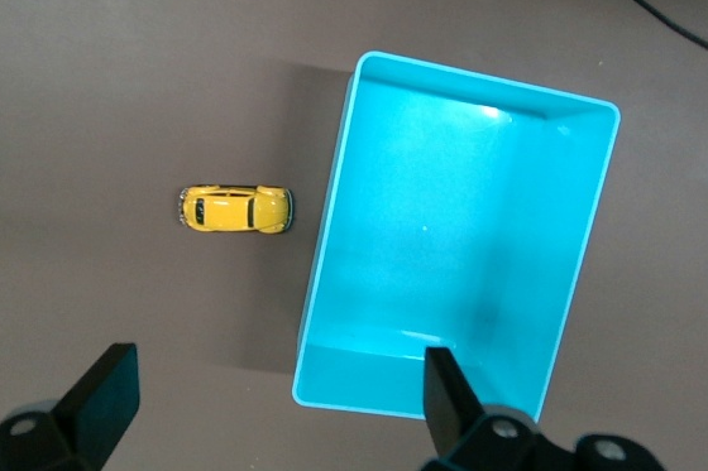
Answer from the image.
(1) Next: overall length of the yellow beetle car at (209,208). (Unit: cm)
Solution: 11.4
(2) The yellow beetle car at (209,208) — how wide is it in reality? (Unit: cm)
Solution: 4.4
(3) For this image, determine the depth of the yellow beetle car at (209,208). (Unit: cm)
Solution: 47.3
